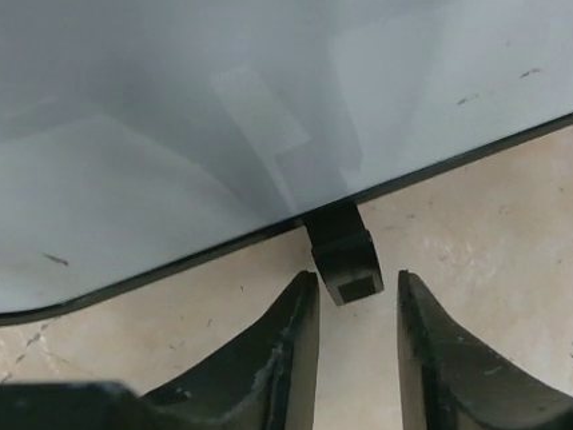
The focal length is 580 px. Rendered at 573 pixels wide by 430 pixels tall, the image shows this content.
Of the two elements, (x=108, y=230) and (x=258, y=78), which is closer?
(x=258, y=78)

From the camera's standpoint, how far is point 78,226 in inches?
4.03

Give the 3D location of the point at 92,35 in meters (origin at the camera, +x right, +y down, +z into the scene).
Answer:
(-0.021, -0.020, 0.066)

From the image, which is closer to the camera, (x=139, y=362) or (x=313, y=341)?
(x=313, y=341)

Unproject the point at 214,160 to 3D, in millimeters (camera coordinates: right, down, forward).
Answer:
(-11, -9, 97)

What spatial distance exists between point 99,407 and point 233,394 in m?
0.039

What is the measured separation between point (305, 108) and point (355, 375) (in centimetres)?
10.0

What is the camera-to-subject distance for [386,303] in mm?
163

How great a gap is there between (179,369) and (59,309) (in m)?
0.040

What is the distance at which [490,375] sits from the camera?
8.1 centimetres

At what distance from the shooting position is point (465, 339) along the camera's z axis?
9.7 cm

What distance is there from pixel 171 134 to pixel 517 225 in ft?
0.376

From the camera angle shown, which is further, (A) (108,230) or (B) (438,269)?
(B) (438,269)

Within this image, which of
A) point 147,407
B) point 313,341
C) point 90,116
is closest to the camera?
point 147,407

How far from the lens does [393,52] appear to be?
0.275 feet

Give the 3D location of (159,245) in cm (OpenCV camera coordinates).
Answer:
(-2.5, 0.6, 11.8)

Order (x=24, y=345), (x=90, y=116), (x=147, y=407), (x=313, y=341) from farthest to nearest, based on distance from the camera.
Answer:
1. (x=24, y=345)
2. (x=313, y=341)
3. (x=90, y=116)
4. (x=147, y=407)

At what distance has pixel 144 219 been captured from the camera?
0.107 meters

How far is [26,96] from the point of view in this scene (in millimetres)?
72

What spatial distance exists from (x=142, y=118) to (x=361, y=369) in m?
0.110

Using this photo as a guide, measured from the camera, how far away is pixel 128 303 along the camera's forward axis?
0.510 ft

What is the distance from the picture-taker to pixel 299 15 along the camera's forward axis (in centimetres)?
7.1

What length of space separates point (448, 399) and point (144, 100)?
0.055 m
